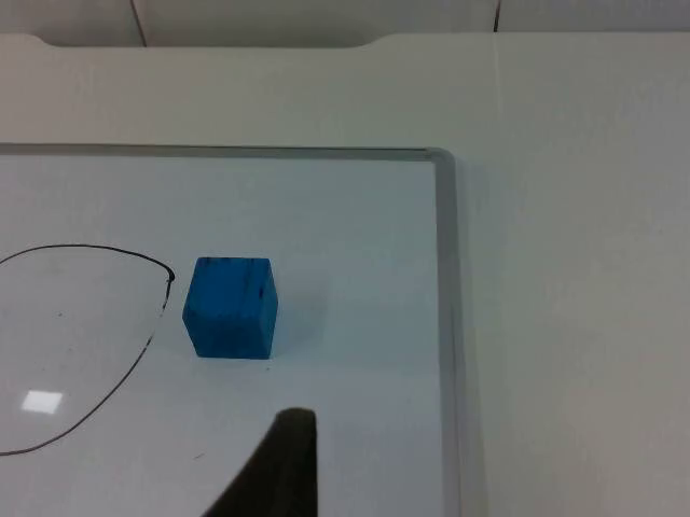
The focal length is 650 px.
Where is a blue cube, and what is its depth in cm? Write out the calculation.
Location: (231, 306)
Edge pixels: (229, 357), (232, 259)
Apparent size = sqrt((232 - 229)**2 + (357 - 259)**2) = 98 px
Actual size ~ 6.6 cm
Distance = focal length * actual size / apparent size = 650 * 6.6 / 98 = 43.8 cm
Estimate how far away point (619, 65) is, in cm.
65.4
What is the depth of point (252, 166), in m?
0.579
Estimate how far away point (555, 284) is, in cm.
47.9
